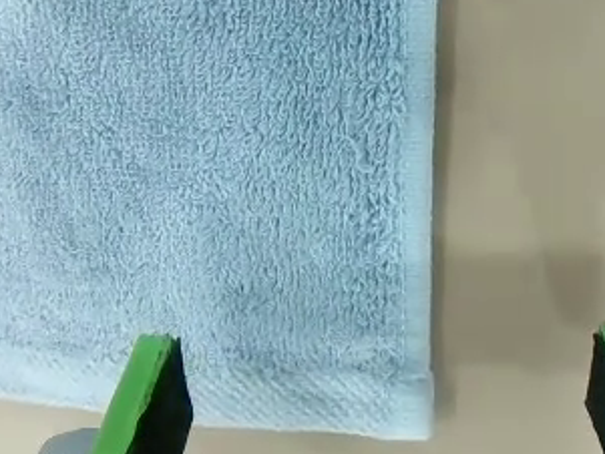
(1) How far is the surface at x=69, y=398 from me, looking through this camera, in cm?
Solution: Estimated at 18.9 centimeters.
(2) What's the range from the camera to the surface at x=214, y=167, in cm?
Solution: Its depth is about 15.1 centimeters.
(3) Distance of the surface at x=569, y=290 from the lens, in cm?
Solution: Maybe 14.9 centimeters.
